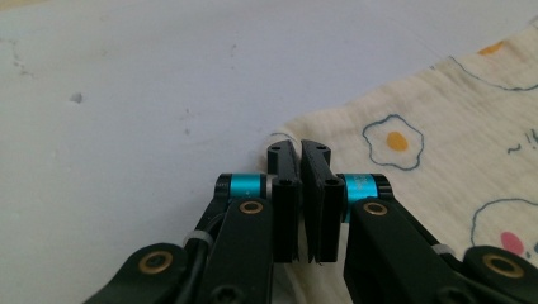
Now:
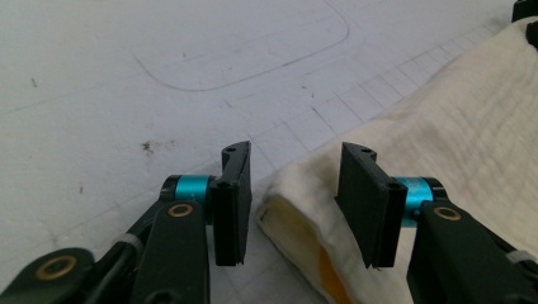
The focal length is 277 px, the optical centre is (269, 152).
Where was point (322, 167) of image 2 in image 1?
moved
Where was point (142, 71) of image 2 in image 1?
hidden
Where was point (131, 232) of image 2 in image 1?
on the gripper
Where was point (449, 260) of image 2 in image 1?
on the gripper
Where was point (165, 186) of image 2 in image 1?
on the gripper
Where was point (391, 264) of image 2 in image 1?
on the gripper
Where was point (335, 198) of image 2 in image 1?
moved
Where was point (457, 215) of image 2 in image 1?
on the gripper
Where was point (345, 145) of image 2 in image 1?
on the gripper
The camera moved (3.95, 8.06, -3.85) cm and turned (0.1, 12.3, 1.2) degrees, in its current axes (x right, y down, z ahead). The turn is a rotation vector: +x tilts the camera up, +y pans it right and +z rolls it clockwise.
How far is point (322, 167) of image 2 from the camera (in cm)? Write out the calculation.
Same point in image 1: it moved, so can't triangulate
Estimated depth ≈ 10.0 cm
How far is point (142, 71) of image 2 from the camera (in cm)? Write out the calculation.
Same point in image 1: hidden, so can't triangulate
Estimated depth ≈ 13.3 cm
